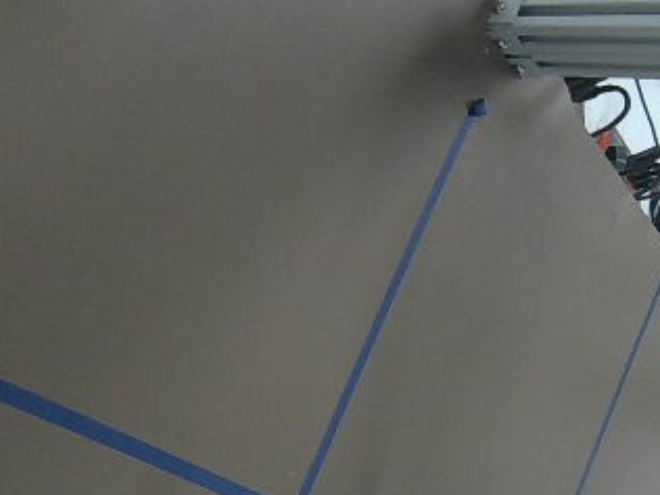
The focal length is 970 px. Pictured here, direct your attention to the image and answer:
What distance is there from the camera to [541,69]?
27.90 inches

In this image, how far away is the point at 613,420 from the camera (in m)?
1.007

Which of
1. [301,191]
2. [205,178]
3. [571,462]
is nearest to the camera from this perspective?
[205,178]

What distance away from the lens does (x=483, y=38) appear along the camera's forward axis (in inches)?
26.25

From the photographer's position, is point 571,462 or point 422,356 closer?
point 422,356

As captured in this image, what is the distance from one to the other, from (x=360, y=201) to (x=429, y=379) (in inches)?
8.37

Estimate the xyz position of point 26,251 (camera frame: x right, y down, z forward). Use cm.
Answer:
(-15.3, 0.2, 48.8)

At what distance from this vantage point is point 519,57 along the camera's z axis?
27.59 inches

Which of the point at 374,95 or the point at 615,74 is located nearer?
the point at 374,95

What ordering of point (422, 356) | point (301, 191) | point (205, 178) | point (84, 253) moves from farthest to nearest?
1. point (422, 356)
2. point (301, 191)
3. point (205, 178)
4. point (84, 253)

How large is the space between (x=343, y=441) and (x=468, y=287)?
159 mm

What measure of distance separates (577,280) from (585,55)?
0.281 meters

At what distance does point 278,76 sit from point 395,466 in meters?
0.399

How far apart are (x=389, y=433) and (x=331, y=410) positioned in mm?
91

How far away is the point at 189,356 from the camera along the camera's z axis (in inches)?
23.56

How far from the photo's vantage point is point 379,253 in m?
0.686

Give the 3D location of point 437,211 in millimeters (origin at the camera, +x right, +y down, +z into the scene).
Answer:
(79, -26, 711)

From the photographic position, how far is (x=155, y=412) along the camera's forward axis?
59.9 centimetres

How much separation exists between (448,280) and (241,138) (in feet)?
0.865

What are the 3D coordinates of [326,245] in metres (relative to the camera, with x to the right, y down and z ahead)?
(-0.002, -0.001, 0.644)

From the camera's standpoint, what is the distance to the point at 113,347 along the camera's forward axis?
555 mm

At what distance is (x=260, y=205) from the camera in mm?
587

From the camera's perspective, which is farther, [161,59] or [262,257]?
[262,257]
